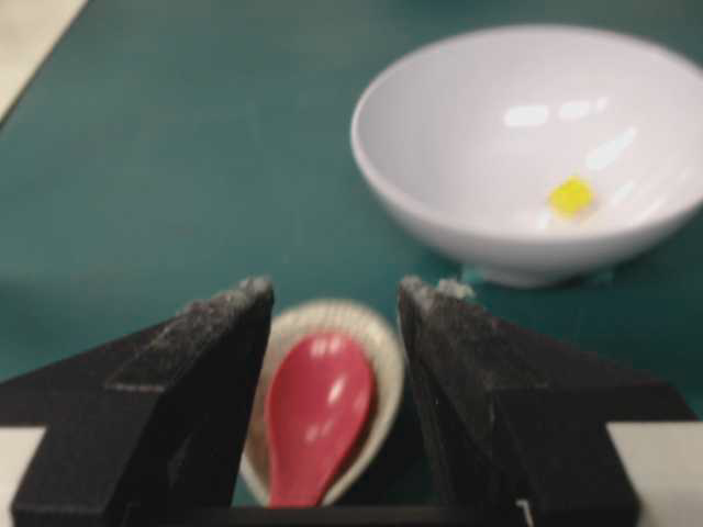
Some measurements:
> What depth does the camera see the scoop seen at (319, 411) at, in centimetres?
25.5 centimetres
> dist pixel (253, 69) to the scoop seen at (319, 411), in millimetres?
311 millimetres
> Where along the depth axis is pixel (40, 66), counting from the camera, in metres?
0.534 metres
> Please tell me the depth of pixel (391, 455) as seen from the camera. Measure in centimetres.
25.9 centimetres
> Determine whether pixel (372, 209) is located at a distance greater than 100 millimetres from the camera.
yes
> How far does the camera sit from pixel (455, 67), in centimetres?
35.2 centimetres
